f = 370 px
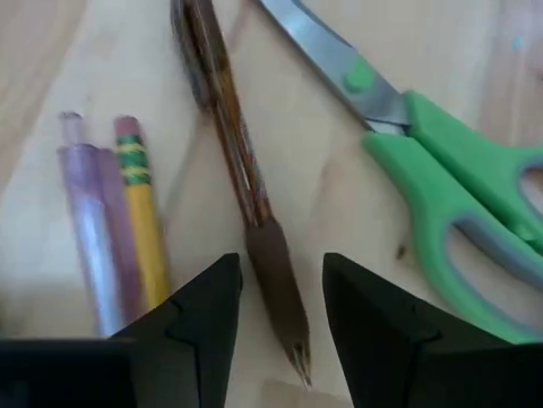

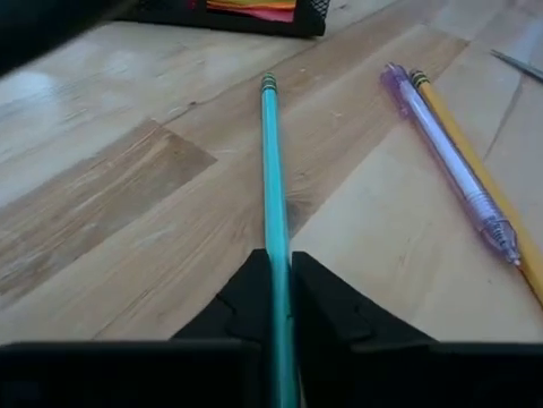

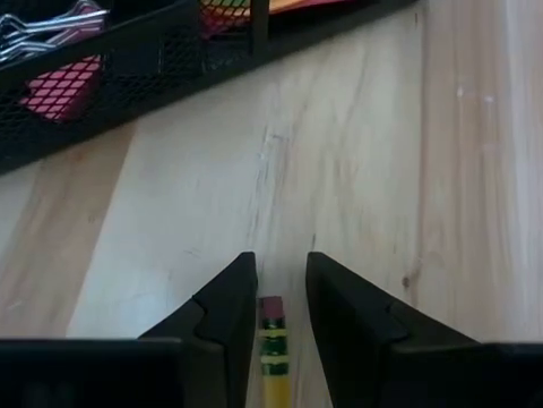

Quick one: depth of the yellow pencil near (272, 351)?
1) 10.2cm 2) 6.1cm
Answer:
1)
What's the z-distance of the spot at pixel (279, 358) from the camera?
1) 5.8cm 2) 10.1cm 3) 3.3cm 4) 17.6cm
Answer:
2)
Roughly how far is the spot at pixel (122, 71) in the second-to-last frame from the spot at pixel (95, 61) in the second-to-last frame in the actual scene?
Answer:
1.3cm.
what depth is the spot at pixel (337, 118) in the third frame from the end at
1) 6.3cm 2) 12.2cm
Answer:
2)
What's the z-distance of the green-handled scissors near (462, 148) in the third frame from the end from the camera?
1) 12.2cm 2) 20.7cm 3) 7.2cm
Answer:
1)
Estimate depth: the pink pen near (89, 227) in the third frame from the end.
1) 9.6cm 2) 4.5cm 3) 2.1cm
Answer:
1)
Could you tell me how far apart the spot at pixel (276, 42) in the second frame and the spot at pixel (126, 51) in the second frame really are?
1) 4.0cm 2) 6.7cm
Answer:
2)
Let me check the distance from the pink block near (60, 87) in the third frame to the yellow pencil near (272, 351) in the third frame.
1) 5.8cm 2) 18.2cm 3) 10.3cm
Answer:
3)
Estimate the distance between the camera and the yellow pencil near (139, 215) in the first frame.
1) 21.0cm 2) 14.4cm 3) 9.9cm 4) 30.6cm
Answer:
3)
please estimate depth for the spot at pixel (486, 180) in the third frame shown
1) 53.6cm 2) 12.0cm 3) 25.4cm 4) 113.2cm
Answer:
2)
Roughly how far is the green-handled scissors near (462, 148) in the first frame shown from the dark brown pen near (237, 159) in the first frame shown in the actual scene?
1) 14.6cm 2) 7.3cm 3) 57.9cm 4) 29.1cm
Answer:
2)
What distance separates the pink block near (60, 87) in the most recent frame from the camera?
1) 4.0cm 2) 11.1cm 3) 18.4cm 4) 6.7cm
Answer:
2)
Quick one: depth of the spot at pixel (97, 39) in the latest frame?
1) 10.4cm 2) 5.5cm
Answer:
1)
